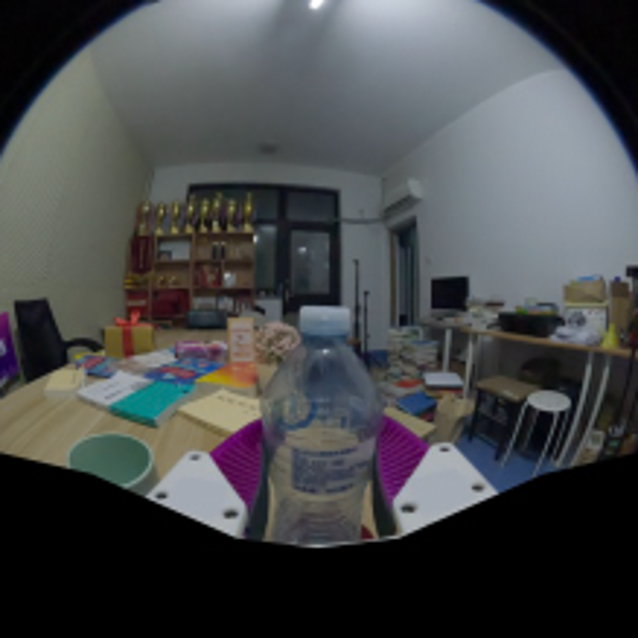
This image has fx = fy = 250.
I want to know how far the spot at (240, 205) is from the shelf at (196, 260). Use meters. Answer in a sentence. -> The distance separating the spot at (240, 205) and the shelf at (196, 260) is roughly 1.00 meters.
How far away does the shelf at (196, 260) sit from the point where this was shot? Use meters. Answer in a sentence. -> The depth of the shelf at (196, 260) is 2.97 meters.
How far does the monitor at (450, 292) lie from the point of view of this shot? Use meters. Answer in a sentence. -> From the look of it, the monitor at (450, 292) is 2.45 meters from the camera.
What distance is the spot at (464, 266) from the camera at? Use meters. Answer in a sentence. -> Measured from the camera, the spot at (464, 266) is 2.29 meters away.
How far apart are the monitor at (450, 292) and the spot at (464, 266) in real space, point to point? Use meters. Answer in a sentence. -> Taking depth into account, the monitor at (450, 292) and the spot at (464, 266) are 0.33 meters apart.
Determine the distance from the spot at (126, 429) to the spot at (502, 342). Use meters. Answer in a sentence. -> The Euclidean distance from the spot at (126, 429) to the spot at (502, 342) measures 2.63 meters.
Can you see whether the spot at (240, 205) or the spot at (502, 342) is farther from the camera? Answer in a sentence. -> Between the spot at (240, 205) and the spot at (502, 342), the greater distance from the camera belongs to the spot at (240, 205).
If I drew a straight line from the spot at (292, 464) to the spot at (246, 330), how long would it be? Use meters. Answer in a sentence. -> Between the spot at (292, 464) and the spot at (246, 330), the distance is 0.77 meters.
